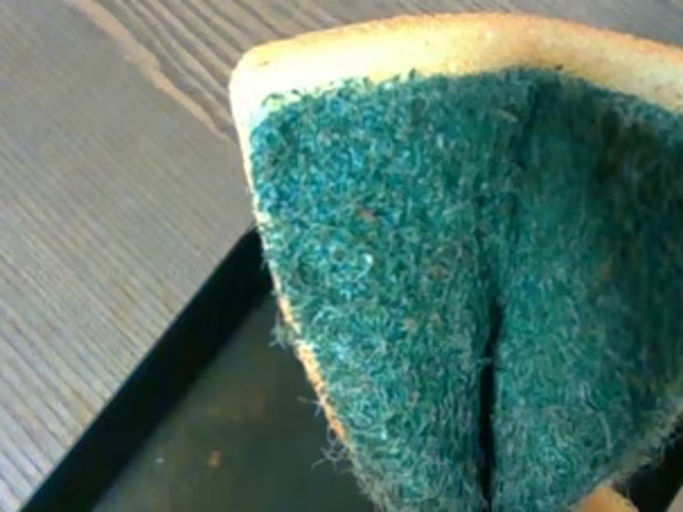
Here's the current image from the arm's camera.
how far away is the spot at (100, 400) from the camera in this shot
It's roughly 33.3 cm from the lens.
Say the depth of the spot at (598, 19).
About 34.2 cm.
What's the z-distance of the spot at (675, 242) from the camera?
5.7 cm from the camera.
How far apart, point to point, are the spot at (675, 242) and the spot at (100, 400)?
roughly 31.0 cm
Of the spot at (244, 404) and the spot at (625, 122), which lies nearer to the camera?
The spot at (625, 122) is in front.
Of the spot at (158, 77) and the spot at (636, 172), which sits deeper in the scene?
The spot at (158, 77) is further away.
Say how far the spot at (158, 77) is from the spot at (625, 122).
It's about 34.2 cm.
